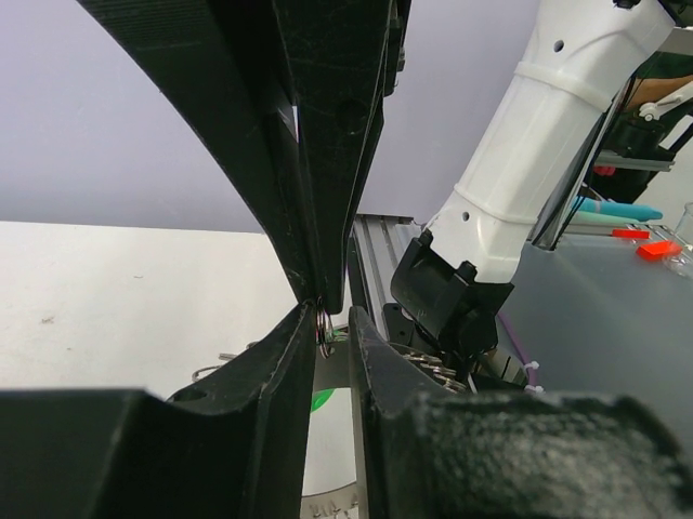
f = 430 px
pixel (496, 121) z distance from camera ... 29.9cm
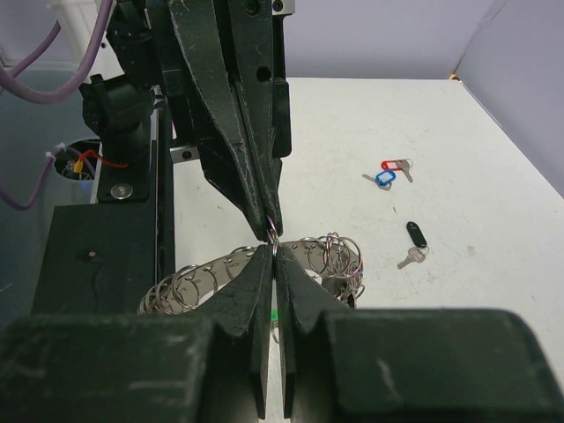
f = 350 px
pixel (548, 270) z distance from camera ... 53.0cm
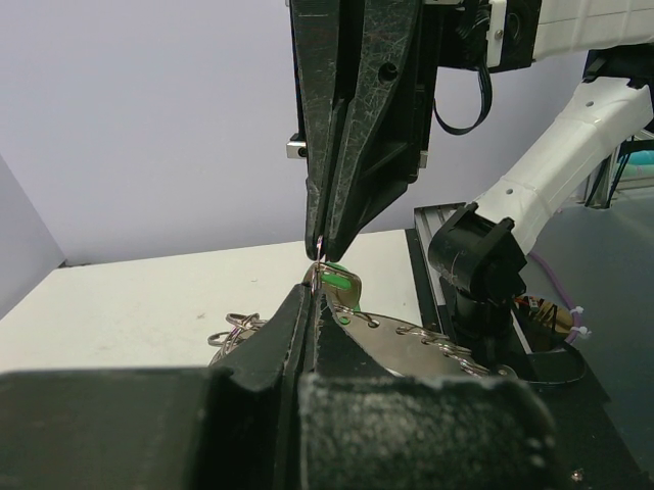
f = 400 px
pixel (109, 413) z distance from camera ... 3.2cm
